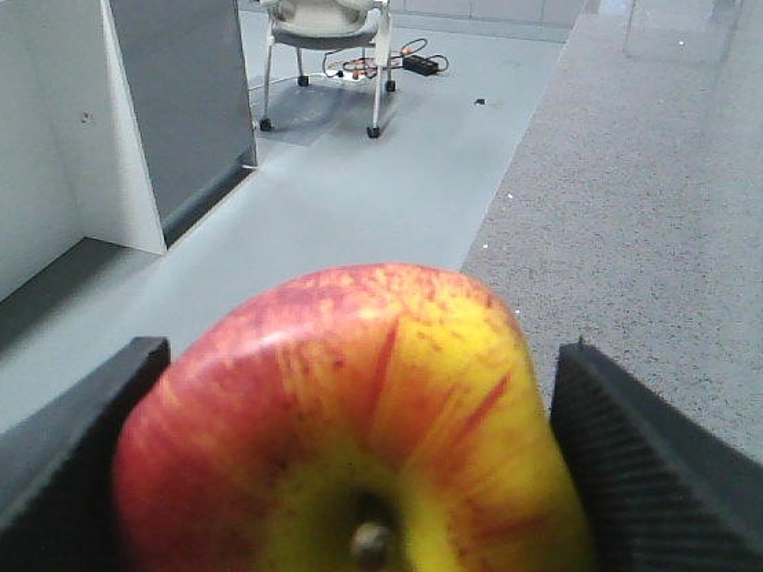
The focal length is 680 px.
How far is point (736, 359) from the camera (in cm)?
62.3
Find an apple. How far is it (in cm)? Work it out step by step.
Position in the image: (343, 367)
Edge pixels: (128, 417), (547, 417)
Size in pixels = 547 - 128 = 419 px
True size ~ 5.9 cm
Distance from the camera = focal length * true size / size in pixels = 680 * 5.9 / 419 = 9.6 cm
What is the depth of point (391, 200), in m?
2.46
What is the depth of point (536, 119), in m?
1.05
